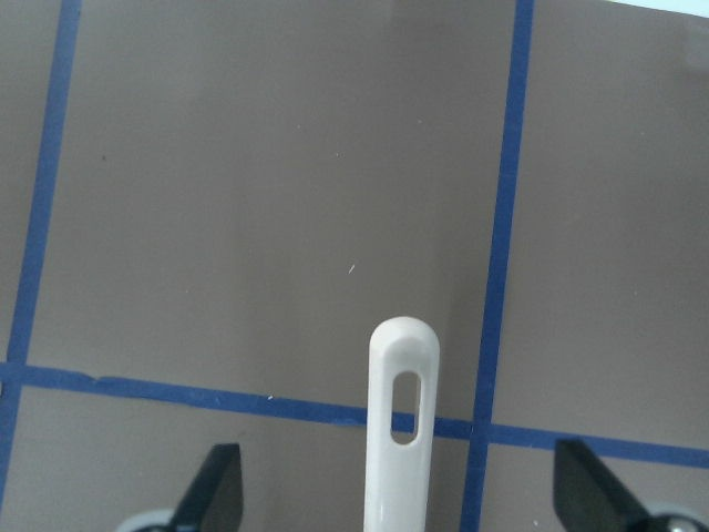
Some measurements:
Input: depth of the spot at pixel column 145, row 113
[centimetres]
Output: Somewhere near 26.3 cm.
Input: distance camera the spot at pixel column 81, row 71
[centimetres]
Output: Approximately 26.2 cm.
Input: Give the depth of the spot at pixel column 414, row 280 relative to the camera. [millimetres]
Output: 265 mm, roughly.
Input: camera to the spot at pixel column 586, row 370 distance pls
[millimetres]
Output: Estimated at 268 mm.
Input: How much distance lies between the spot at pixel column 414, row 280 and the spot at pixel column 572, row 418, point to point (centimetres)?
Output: Best guess: 10.8 cm.
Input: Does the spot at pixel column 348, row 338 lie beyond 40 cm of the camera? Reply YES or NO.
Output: NO
